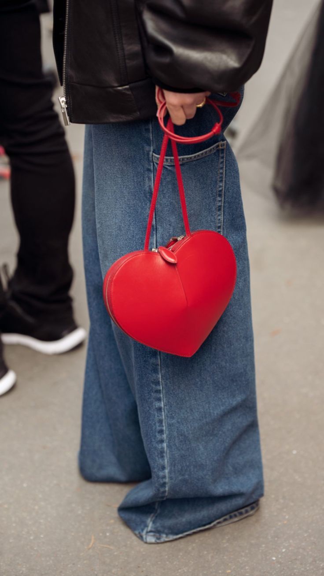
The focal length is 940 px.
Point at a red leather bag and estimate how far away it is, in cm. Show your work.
Position in the image: (172, 276)
Edge pixels: (160, 349), (206, 101)
Size in the image = sqrt((206 - 160)^2 + (349 - 101)^2) = 252 px
True size: about 45.0 cm
Distance = focal length * true size / size in the image = 940 * 45.0 / 252 = 167.9 cm
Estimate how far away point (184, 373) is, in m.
1.82
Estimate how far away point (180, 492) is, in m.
1.90
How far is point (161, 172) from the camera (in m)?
1.66
